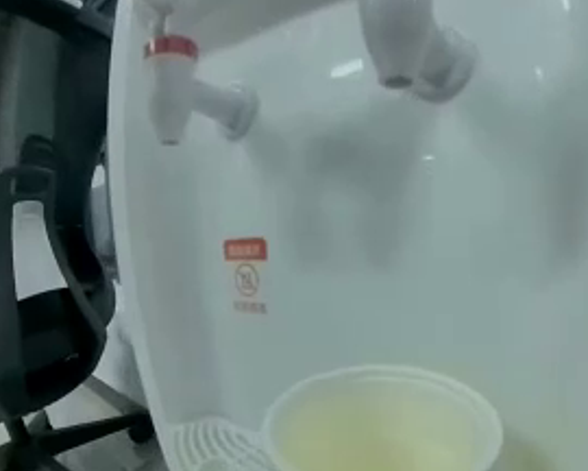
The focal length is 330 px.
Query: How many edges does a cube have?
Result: 12 edges
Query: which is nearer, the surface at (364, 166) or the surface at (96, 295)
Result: surface at (364, 166)
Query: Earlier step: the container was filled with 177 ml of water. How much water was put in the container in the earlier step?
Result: 177 ml
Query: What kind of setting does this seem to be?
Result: It looks like an indoor office-like space, with a black swivel chair nearby.
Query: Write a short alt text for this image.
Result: White water dispenser with a pale container beneath its taps.
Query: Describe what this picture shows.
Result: A close view of a white water dispenser with two taps, a red and white warning label and a pale round container below, with a black office chair off to the left.
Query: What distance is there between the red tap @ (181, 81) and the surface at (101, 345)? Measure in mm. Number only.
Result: 625
